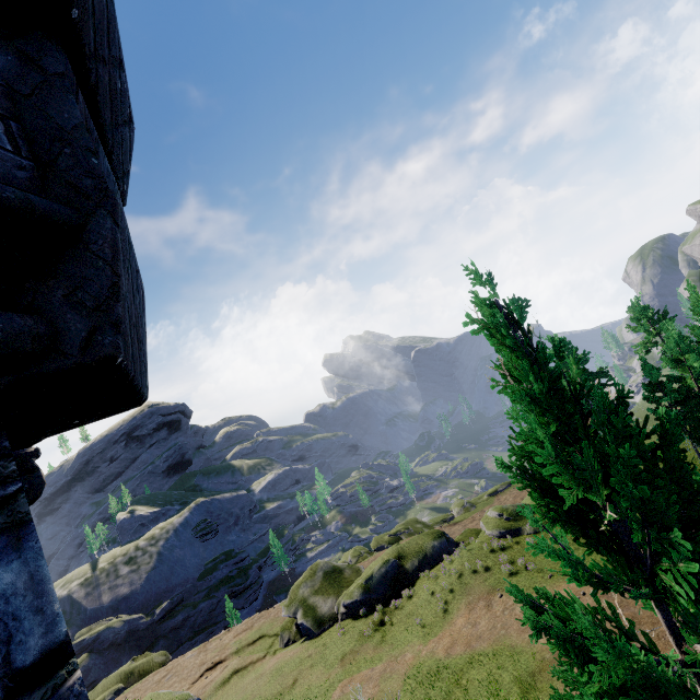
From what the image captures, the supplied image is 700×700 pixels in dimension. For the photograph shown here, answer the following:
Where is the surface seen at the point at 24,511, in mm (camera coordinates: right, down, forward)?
(-1162, 576, 1250)

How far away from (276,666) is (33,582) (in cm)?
4380

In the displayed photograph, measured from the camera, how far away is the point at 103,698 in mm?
47219

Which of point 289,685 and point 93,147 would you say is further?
point 289,685

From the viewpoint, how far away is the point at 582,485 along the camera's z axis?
3838 mm

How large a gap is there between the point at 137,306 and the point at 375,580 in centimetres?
3852

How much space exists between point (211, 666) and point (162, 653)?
14.8 m

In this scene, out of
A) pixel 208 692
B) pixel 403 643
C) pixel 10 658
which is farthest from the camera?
pixel 208 692

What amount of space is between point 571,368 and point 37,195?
16.7ft

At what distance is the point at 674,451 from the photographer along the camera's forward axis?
3490 millimetres

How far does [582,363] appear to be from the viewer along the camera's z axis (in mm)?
28391

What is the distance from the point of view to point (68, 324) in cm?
110

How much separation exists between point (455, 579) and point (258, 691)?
20.6 metres

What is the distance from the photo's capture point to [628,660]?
321cm

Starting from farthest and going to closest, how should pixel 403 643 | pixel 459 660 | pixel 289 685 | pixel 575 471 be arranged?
pixel 289 685, pixel 403 643, pixel 459 660, pixel 575 471

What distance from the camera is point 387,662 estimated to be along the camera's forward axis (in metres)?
24.9

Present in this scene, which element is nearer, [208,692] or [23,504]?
[23,504]

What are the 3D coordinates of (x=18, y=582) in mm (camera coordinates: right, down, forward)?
(-1073, 751, 1131)

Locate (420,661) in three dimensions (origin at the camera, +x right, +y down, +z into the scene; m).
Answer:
(4.64, 20.48, 23.03)

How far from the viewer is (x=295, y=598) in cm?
3791

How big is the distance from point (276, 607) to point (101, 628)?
168 feet

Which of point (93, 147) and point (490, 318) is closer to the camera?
point (93, 147)

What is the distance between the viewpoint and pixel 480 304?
15.2 feet
